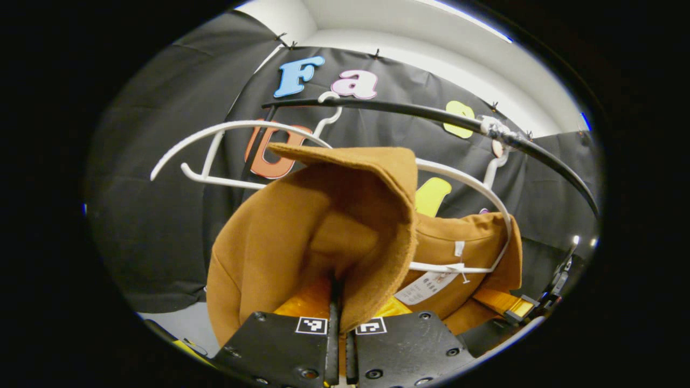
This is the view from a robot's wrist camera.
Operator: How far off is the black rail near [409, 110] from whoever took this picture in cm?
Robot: 16.9
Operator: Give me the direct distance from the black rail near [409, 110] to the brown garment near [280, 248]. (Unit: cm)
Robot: 20.0
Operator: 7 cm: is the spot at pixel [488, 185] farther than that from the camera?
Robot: Yes.
